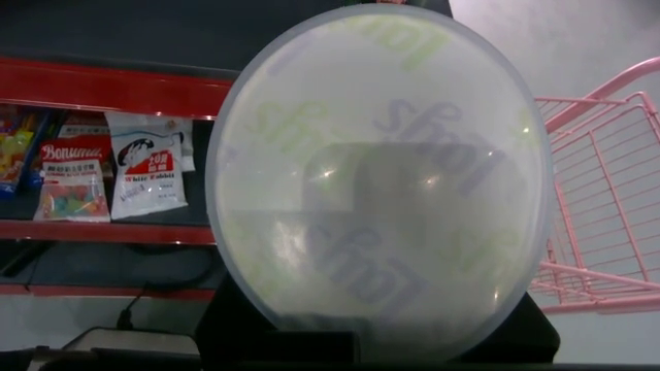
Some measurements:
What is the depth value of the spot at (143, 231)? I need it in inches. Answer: I'd estimate 26.1 inches.
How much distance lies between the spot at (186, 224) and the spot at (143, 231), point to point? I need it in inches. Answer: It's about 3.3 inches.
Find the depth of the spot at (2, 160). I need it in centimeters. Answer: I'd estimate 62.3 centimeters.
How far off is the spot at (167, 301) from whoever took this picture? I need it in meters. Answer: About 0.990 meters.
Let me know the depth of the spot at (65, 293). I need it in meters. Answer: About 0.958 meters.
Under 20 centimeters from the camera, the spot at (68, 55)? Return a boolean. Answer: False
